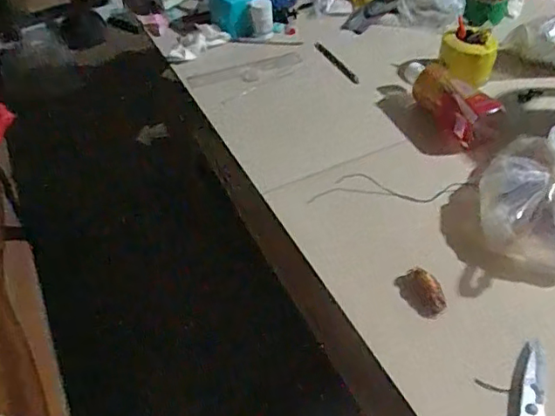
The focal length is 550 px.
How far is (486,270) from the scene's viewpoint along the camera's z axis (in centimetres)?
63.4

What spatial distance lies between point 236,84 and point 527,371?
24.30 inches

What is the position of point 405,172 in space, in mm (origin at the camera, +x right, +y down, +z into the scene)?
(175, -49, 747)

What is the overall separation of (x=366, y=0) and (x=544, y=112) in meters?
0.45

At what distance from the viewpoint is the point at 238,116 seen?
878mm

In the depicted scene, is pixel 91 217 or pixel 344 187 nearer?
pixel 344 187

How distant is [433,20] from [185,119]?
0.55m

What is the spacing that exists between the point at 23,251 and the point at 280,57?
0.60 m

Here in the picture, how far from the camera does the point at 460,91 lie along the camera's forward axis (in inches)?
31.01

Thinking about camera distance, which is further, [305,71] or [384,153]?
[305,71]

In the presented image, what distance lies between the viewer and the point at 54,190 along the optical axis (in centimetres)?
116.4

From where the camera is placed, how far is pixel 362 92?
90.3cm

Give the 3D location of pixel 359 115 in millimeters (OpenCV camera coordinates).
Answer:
(129, -146, 861)

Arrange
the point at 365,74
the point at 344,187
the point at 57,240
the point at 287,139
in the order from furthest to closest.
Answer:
1. the point at 57,240
2. the point at 365,74
3. the point at 287,139
4. the point at 344,187

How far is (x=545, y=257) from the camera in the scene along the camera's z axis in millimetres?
614

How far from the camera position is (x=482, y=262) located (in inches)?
25.16

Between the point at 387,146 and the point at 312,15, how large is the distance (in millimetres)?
400

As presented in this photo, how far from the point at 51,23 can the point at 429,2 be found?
1.18 meters

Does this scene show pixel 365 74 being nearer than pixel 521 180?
No

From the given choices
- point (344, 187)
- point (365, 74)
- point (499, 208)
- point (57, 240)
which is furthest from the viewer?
point (57, 240)

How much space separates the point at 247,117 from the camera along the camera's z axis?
87.0 cm

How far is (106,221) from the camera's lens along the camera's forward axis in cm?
108.9

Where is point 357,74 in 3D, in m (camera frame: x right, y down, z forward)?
(0.136, -0.226, 0.927)
